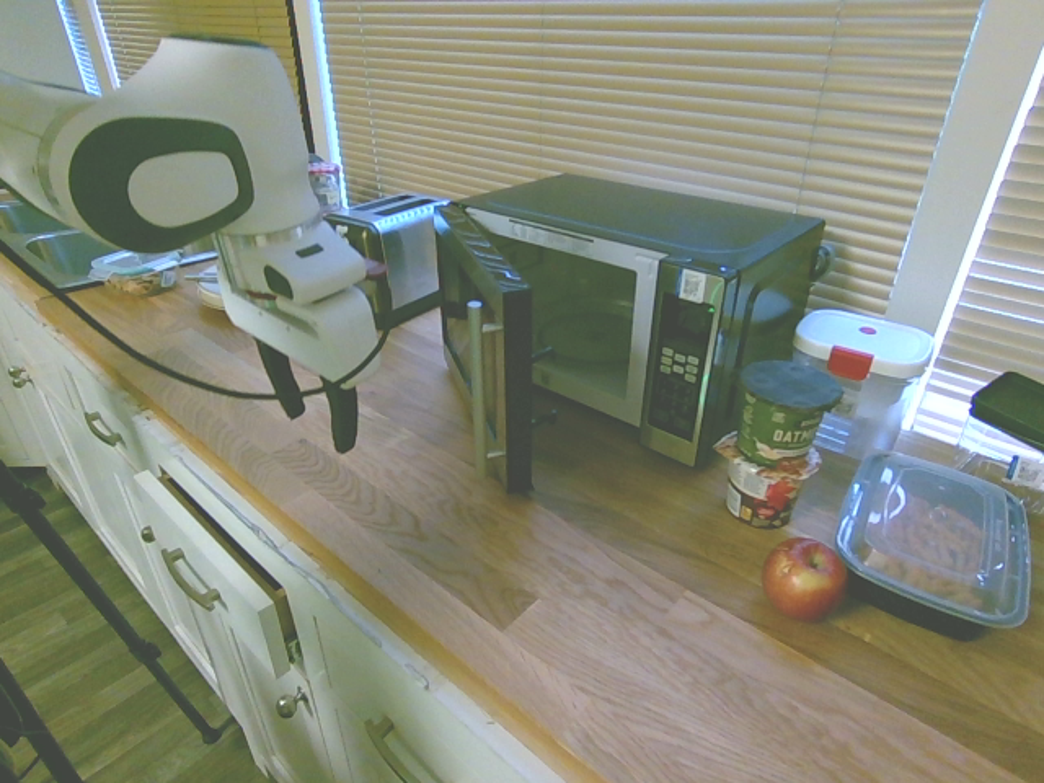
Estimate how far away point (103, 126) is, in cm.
38.1
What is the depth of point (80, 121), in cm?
38.6
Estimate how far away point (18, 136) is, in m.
0.425
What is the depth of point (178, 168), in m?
0.405
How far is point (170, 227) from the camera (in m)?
0.413
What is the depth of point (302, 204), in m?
0.497
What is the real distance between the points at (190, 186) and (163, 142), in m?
0.030
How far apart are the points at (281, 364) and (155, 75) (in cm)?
27.8
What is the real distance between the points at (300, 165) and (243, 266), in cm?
8.9
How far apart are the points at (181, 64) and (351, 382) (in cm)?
24.4
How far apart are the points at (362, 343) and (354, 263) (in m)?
0.063
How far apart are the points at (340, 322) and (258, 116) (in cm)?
15.2
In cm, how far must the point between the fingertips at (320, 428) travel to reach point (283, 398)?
4.8
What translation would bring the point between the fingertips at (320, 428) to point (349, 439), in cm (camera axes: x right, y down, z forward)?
3.8, 0.9, -3.2
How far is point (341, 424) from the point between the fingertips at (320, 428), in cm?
6.3
